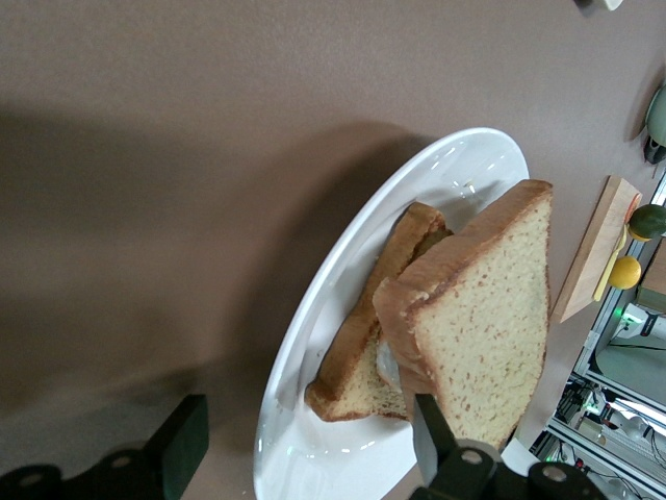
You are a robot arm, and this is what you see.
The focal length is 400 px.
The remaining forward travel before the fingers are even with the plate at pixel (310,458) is 0.036 m.
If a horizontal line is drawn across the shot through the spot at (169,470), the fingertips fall above it.
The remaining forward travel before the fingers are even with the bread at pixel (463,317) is 0.010 m.
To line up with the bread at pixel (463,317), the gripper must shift right.
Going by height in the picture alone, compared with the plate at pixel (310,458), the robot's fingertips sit higher.
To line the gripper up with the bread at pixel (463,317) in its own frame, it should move 0.064 m right and 0.035 m up.
